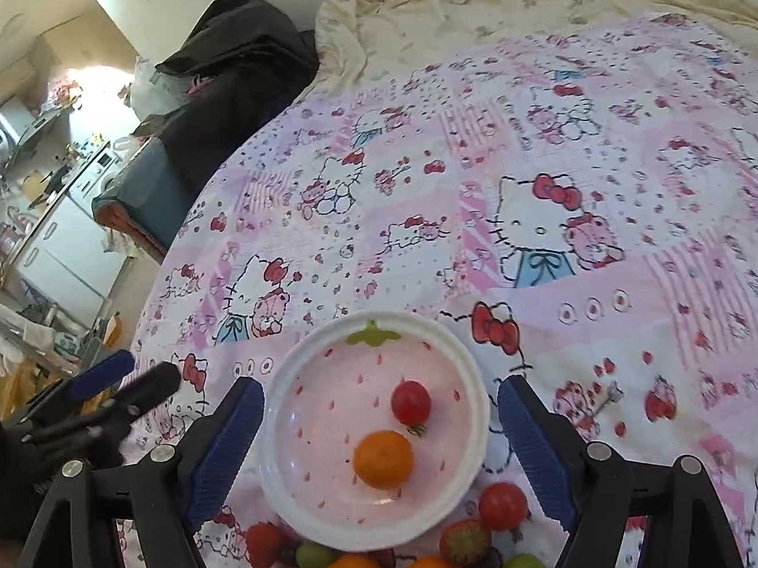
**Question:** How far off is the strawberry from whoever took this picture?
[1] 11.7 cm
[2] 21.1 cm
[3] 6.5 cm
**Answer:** [2]

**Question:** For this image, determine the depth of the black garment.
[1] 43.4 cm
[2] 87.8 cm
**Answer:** [2]

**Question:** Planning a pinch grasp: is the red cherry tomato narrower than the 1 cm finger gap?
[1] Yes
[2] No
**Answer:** [2]

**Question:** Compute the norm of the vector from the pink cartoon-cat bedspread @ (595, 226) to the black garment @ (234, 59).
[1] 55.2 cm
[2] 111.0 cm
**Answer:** [2]

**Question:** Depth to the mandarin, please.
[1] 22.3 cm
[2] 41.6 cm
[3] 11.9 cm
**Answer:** [1]

